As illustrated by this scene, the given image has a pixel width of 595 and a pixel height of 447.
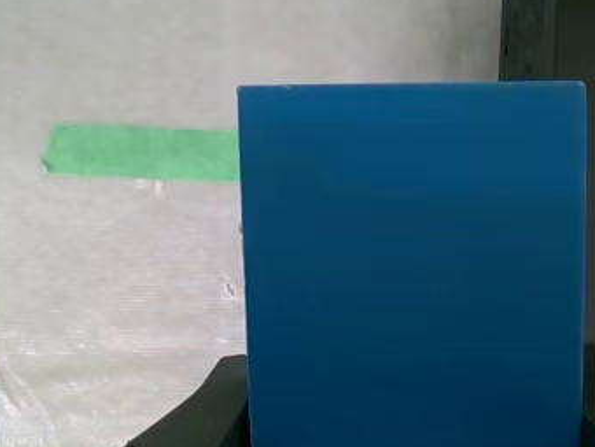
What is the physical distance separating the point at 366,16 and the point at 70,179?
12.4 cm

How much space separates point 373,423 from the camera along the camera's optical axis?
8.1cm

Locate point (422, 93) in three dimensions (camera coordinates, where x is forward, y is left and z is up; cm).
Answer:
(8.0, -1.4, 1.5)

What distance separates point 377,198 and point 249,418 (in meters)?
0.03

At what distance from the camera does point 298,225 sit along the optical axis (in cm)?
8.1

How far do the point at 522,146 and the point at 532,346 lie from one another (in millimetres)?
24

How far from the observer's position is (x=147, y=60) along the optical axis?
10.07 inches

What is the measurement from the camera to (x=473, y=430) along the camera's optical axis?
0.263 feet

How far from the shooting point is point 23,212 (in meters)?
0.25

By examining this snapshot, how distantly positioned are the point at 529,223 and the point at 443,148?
1.3 cm

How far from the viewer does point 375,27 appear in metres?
0.26

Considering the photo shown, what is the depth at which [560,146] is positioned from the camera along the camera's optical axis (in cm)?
7.9

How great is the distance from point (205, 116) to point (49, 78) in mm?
56

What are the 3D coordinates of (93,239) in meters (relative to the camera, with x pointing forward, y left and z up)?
(0.254, 0.074, -0.006)

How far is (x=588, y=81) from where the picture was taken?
0.27 metres

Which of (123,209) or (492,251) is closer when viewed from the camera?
(492,251)

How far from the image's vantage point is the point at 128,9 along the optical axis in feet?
0.84

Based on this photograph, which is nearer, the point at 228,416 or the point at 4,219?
the point at 228,416

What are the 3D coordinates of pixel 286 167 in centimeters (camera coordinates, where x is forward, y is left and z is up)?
(8.1, 0.1, 0.6)

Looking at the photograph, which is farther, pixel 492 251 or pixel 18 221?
pixel 18 221
